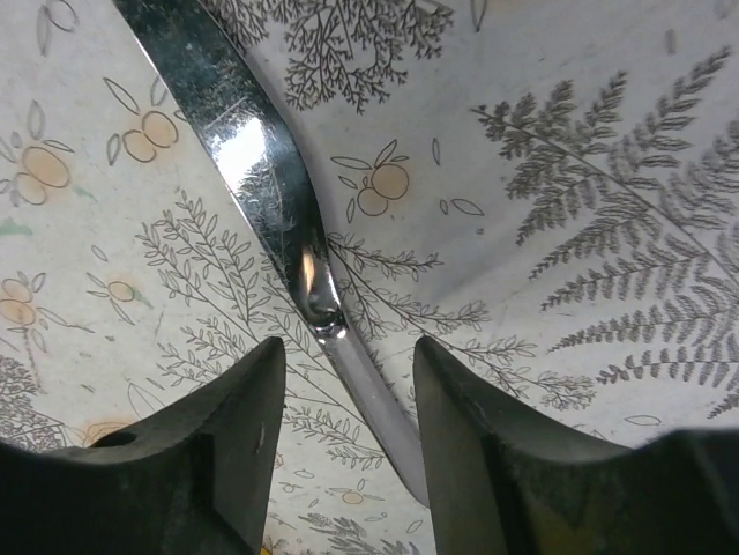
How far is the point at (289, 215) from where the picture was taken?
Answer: 13.8cm.
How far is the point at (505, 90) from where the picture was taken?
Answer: 11.8cm.
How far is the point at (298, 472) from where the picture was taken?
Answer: 20.9cm.
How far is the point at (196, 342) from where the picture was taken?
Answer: 16.9cm.
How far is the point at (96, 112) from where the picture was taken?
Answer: 12.4cm.
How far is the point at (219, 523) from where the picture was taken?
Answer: 7.7cm.
